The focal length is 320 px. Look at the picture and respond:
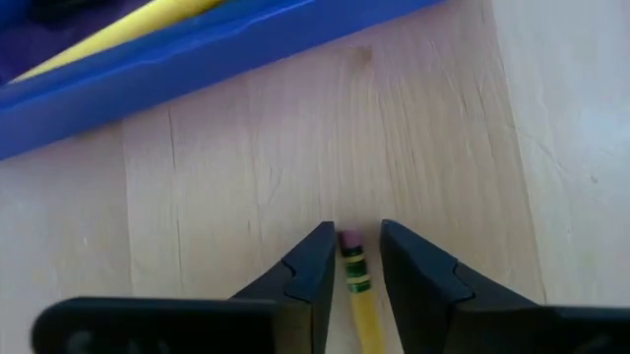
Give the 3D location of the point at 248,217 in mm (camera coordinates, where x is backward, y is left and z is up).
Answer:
(-102, 22, -12)

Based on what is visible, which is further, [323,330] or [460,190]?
[460,190]

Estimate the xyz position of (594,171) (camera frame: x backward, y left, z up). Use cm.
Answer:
(-10.0, -8.8, 0.3)

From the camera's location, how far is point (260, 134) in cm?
10.4

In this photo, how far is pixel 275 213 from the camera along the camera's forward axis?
102mm

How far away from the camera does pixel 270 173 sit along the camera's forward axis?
103 millimetres

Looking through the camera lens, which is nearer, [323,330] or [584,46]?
[323,330]

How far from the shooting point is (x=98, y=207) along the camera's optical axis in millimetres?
103

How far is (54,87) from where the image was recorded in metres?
0.084

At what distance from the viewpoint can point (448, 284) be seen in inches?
2.47

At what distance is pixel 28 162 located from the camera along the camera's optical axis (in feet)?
0.342

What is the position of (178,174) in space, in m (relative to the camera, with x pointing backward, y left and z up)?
(-0.103, 0.045, 0.002)

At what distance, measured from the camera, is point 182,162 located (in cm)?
10.3

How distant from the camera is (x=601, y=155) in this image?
10.1cm

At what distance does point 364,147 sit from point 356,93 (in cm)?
1.8

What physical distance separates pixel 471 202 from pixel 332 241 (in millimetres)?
47

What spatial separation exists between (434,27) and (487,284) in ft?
0.274

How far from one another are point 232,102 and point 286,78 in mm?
20

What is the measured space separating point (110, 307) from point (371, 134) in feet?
0.276

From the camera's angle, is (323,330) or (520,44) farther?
(520,44)

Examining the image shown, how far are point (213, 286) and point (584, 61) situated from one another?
0.140m
